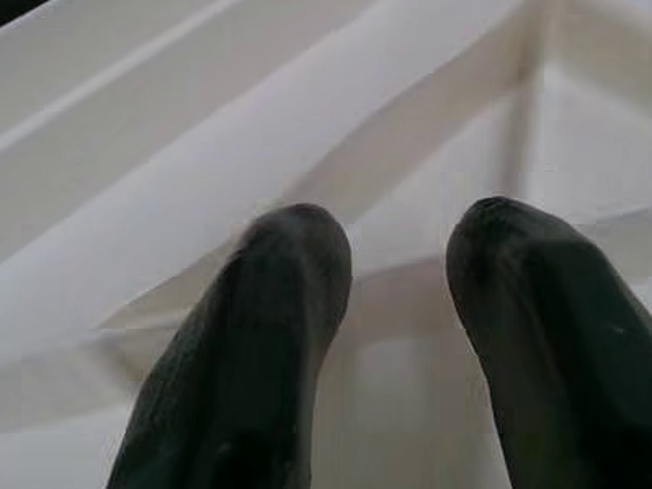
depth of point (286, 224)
Around 0.089 meters.

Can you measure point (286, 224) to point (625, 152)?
Looks like 0.089 meters.

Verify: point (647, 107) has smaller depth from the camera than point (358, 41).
Yes.

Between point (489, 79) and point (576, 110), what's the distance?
Roughly 0.022 meters in a straight line.

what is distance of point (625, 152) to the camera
Somewhere near 0.141 meters.

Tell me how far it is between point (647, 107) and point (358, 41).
About 0.075 meters, straight-line.

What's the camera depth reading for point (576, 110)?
It's about 0.151 meters away.

